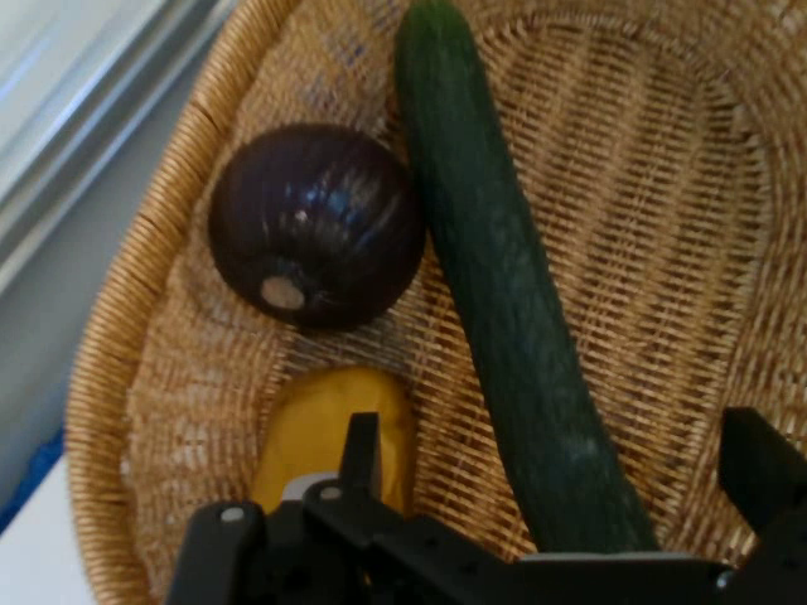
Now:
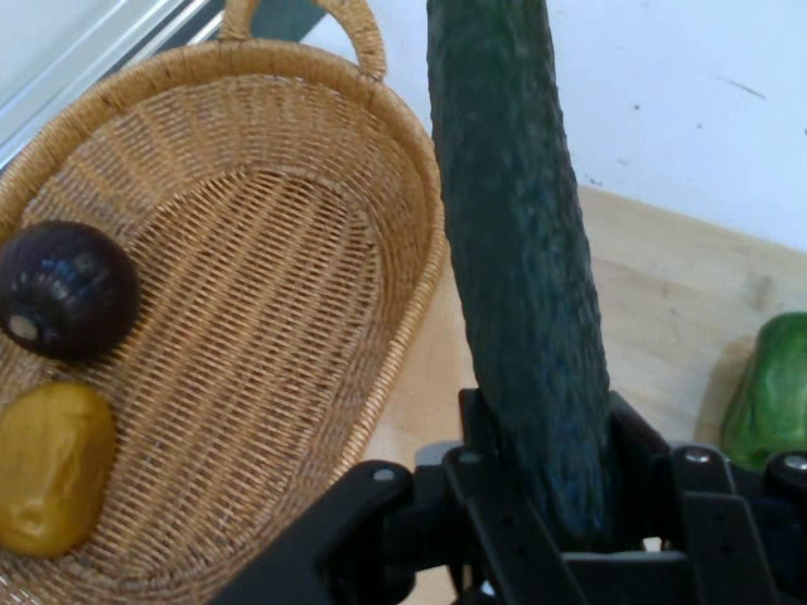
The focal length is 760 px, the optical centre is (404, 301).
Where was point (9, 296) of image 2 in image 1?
[260, 250]
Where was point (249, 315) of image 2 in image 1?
[571, 249]
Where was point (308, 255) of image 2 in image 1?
[647, 152]
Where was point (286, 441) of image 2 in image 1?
[667, 438]
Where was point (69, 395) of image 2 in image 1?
[366, 390]
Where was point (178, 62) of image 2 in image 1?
out of view
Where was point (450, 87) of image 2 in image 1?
out of view
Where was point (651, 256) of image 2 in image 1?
out of view
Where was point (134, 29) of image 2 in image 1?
out of view
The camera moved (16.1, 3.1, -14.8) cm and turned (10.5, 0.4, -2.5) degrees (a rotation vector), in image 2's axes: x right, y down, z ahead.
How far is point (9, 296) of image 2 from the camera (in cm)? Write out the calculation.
Match in image 1: (260, 250)
Lens distortion: small
Corrected for the turn = (260, 250) rotated by (-10.5, -0.4, 2.5) degrees = (253, 383)
Disparity in x = 253 - 9 = 244 px
Pixels from centre = 253 - 404 = -151 px
Depth = (focal length * move right - pixels from centre * move ahead) / disparity = (760 * 16.1 - (-151) * (-14.8)) / 244 = (12236 - 2234.8) / 244 = 10001.2 / 244 = 41.0 cm
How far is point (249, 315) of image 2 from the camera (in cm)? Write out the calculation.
Match in image 1: (571, 249)
Lens distortion: small
Corrected for the turn = (571, 249) rotated by (-10.5, -0.4, 2.5) degrees = (565, 396)
Disparity in x = 565 - 249 = 316 px
Pixels from centre = 565 - 404 = 161 px
Depth = (focal length * move right - pixels from centre * move ahead) / disparity = (760 * 16.1 - 161 * (-14.8)) / 316 = (12236 - (-2382.8)) / 316 = 14618.8 / 316 = 46.3 cm
